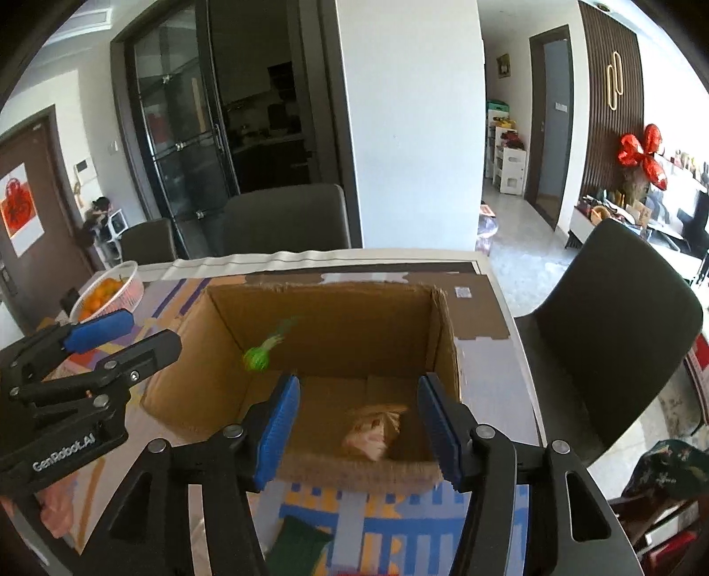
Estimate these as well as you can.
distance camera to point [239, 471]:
5.8 cm
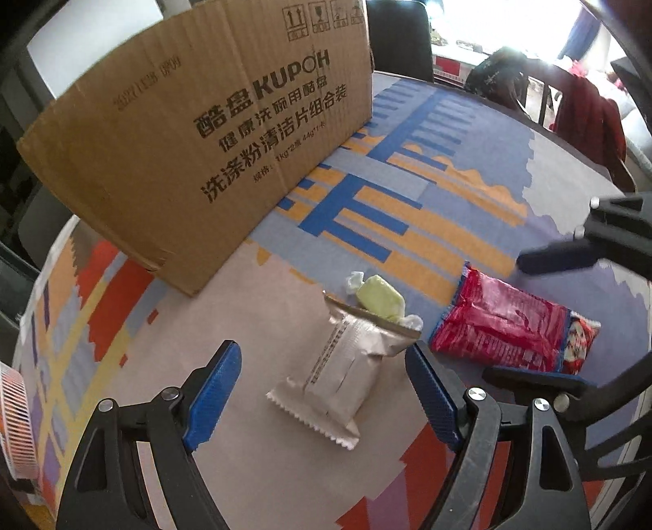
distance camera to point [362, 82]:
16.3 cm
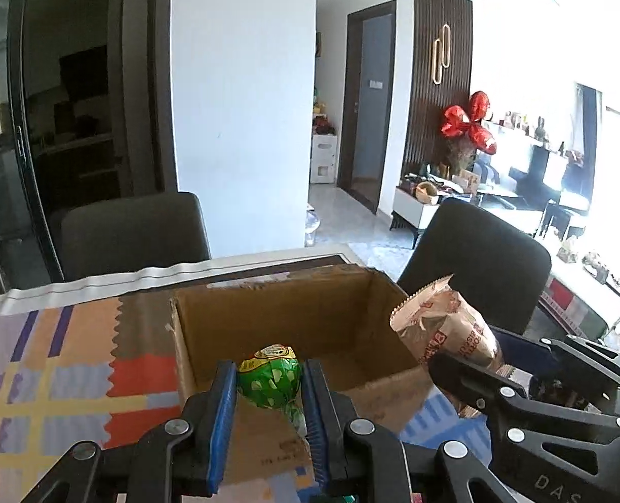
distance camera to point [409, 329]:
14.4 cm
